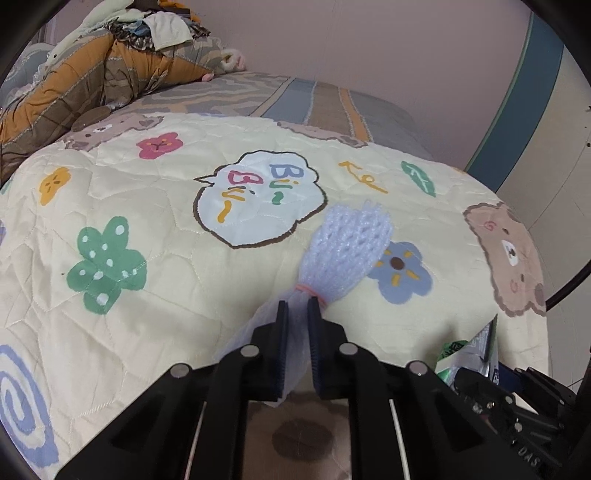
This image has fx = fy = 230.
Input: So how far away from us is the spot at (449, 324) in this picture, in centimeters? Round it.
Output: approx. 18 cm
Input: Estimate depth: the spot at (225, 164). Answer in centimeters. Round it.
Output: approx. 27 cm
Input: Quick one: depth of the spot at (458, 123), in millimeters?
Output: approx. 1023 mm
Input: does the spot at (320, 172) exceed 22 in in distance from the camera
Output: no
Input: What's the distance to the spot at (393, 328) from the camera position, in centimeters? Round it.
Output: approx. 17 cm
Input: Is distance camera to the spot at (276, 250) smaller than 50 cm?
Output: yes
